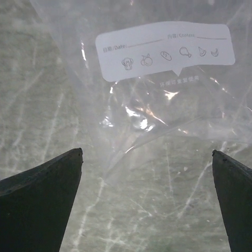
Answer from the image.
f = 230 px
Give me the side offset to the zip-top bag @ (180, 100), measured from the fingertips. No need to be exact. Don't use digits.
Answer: Thirty-seven millimetres to the right.
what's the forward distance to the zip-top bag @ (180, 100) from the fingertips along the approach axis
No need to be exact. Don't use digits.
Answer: One hundred thirty-eight millimetres.
